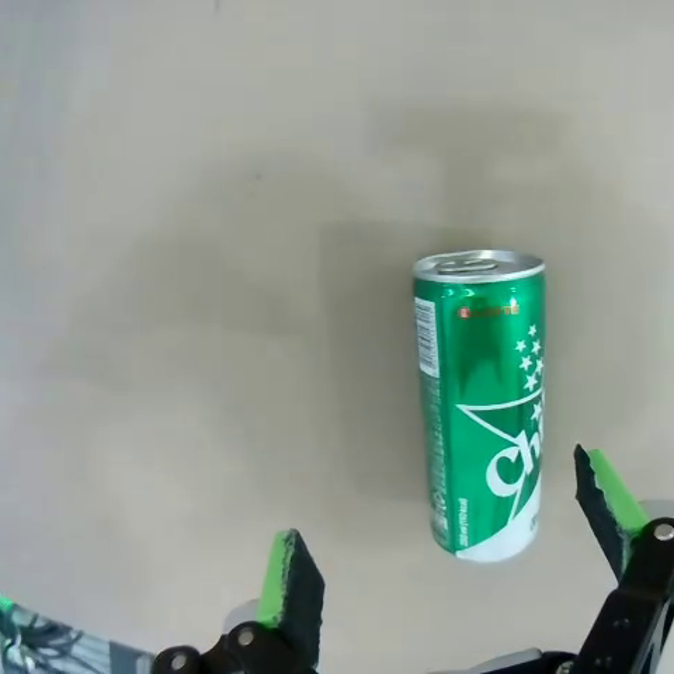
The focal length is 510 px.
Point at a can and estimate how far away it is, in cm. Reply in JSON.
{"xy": [482, 407], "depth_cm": 18.4}
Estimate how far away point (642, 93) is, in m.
0.187
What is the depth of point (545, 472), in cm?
25.9
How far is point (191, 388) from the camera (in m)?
0.240
